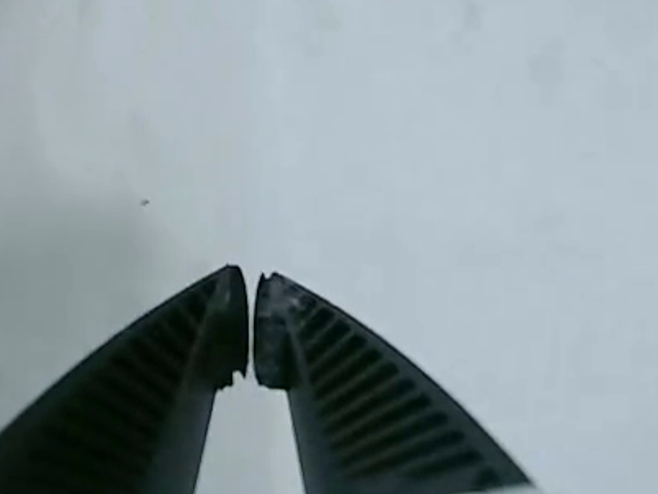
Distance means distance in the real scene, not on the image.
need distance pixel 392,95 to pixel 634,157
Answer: About 70mm apart.
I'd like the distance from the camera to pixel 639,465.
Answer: Depth: 215mm.
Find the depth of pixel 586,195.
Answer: Estimated at 201mm.
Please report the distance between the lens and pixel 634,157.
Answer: Pixel 634,157 sits about 205mm away.
